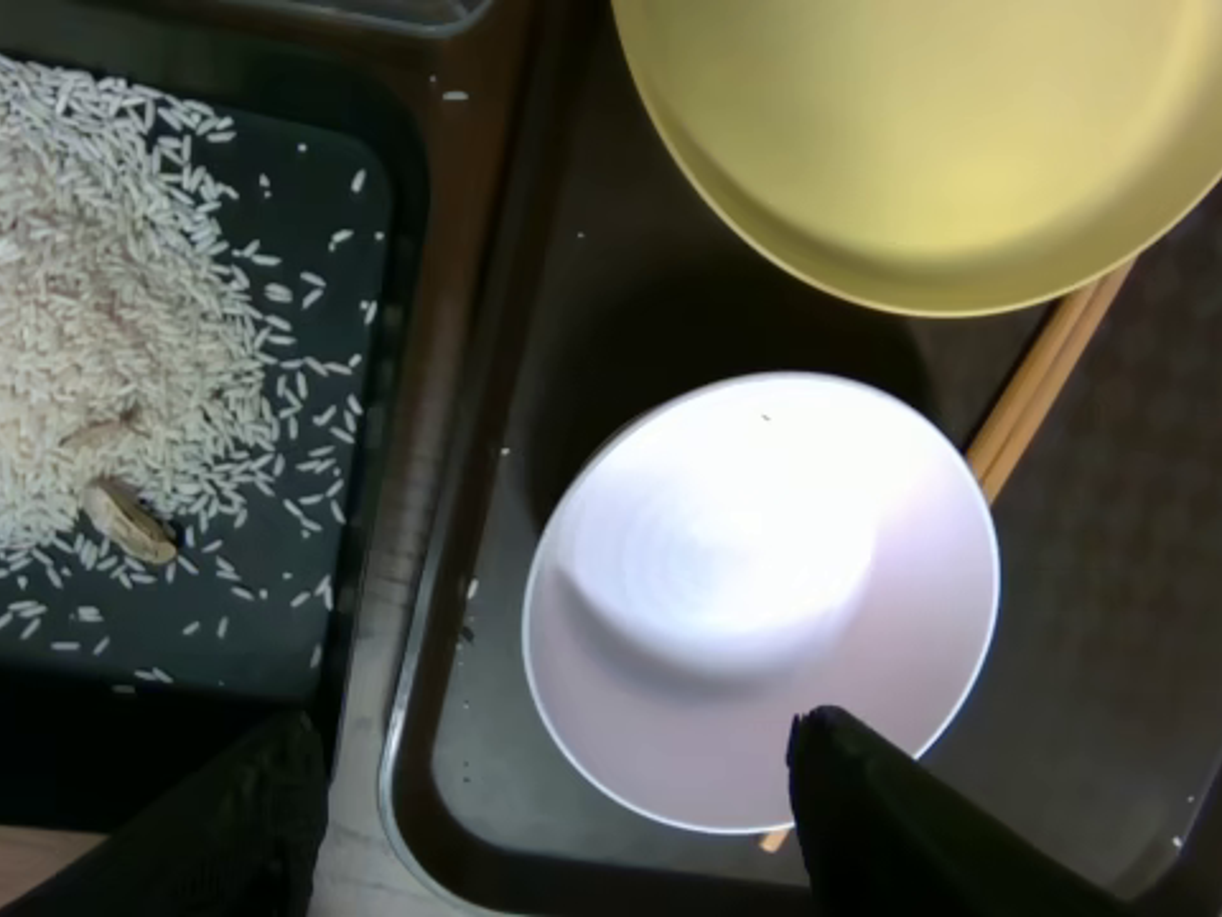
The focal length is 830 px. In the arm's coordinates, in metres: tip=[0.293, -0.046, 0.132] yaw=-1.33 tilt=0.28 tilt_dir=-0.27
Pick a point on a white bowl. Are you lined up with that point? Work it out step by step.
White bowl: pixel (762, 582)
Spot straight below the gripper: (477, 478)
Gap right in the picture ≈ 0.084 m
Gap up in the picture ≈ -0.033 m
Picture right, in the arm's axes = (cos(yaw), sin(yaw)) = (cos(-1.33), sin(-1.33)) = (0.238, -0.971)
Picture up, in the arm's axes = (-sin(yaw), cos(yaw)) = (0.971, 0.238)
Move = gap right × picture right + gap up × picture up = 0.084 × (0.238, -0.971) + (-0.033) × (0.971, 0.238) = (-0.012, -0.089) m
Target = tip + move = (0.293, -0.046) + (-0.012, -0.089) = (0.281, -0.135) m
Length of the move = √((-0.012)² + (-0.089)²) = 0.090 m
Lined up (within 0.02 m)? 0.090 ≥ 0.02, so no
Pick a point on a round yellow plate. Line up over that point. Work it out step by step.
Round yellow plate: pixel (948, 149)
Spot straight below the gripper: (477, 478)
Gap right in the picture ≈ 0.129 m
Gap up in the picture ≈ 0.090 m
Picture right, in the arm's axes = (cos(yaw), sin(yaw)) = (cos(-1.33), sin(-1.33)) = (0.238, -0.971)
Picture up, in the arm's axes = (-sin(yaw), cos(yaw)) = (0.971, 0.238)
Move = gap right × picture right + gap up × picture up = 0.129 × (0.238, -0.971) + 0.090 × (0.971, 0.238) = (0.118, -0.104) m
Target = tip + move = (0.293, -0.046) + (0.118, -0.104) = (0.411, -0.150) m
Length of the move = √(0.118² + (-0.104)²) = 0.157 m
Already lined up (within 0.02 m)? 0.157 ≥ 0.02, so no
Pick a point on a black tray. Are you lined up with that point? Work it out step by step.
Black tray: pixel (1123, 737)
Spot straight below the gripper: (477, 478)
Gap right in the picture ≈ 0.217 m
Gap up in the picture ≈ -0.095 m
Picture right, in the arm's axes = (cos(yaw), sin(yaw)) = (cos(-1.33), sin(-1.33)) = (0.238, -0.971)
Picture up, in the arm's axes = (-sin(yaw), cos(yaw)) = (0.971, 0.238)
Move = gap right × picture right + gap up × picture up = 0.217 × (0.238, -0.971) + (-0.095) × (0.971, 0.238) = (-0.041, -0.233) m
Target = tip + move = (0.293, -0.046) + (-0.041, -0.233) = (0.252, -0.279) m
Length of the move = √((-0.041)² + (-0.233)²) = 0.237 m
Lined up (within 0.02 m)? 0.237 ≥ 0.02, so no
